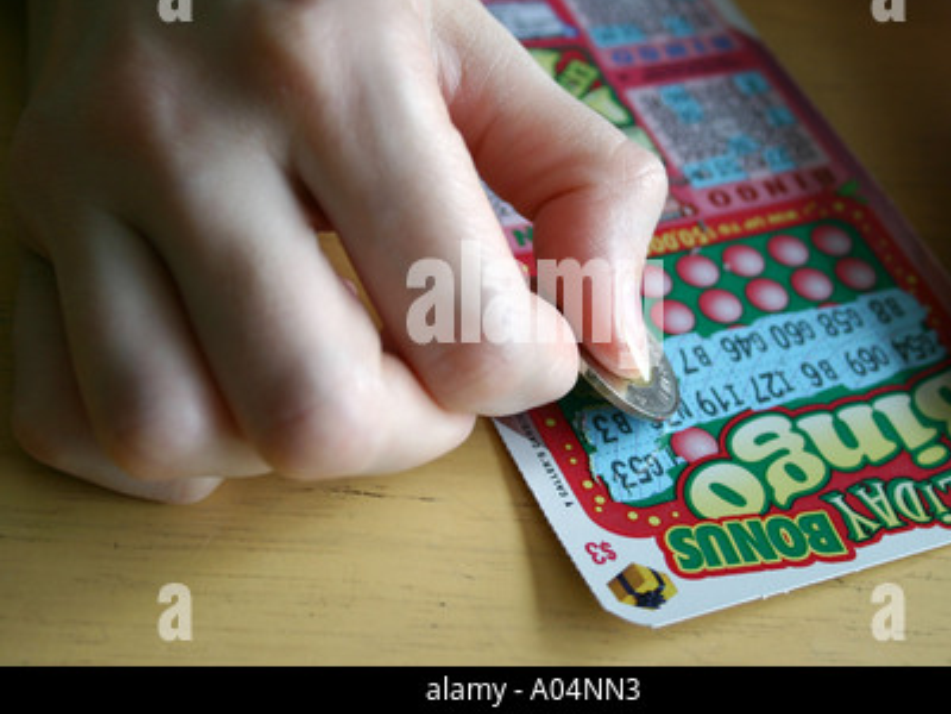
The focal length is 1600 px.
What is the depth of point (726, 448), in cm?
32.2
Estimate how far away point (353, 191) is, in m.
0.275
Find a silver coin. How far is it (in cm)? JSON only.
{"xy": [635, 389], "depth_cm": 31.6}
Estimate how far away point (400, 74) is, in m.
0.280
